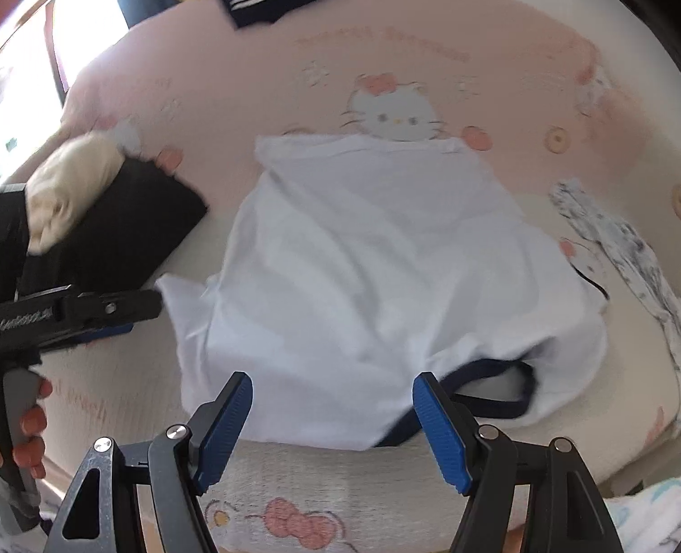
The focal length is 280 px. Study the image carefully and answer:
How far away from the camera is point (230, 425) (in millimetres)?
80

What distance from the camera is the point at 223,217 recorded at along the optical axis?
0.35 m

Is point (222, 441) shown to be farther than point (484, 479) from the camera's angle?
Yes

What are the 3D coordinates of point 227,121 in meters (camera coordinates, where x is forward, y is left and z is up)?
(0.424, 0.202, 0.288)

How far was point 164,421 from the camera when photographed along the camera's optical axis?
0.598ft

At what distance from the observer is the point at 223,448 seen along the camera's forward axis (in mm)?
71

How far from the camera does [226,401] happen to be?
83 millimetres

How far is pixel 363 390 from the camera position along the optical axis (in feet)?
0.55

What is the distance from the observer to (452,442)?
0.07 metres

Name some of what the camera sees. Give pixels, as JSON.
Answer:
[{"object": "patterned grey-white cloth", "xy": [629, 246]}]

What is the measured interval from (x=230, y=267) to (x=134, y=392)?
0.531ft

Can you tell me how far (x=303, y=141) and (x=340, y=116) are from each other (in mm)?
84

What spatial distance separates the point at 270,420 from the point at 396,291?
0.14 m

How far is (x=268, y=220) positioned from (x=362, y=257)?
4.60 inches

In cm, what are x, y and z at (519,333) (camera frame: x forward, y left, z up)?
(17.6, -13.6, -4.1)

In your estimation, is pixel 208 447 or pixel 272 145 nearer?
pixel 208 447

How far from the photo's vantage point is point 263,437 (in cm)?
15.9

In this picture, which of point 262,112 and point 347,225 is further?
point 262,112
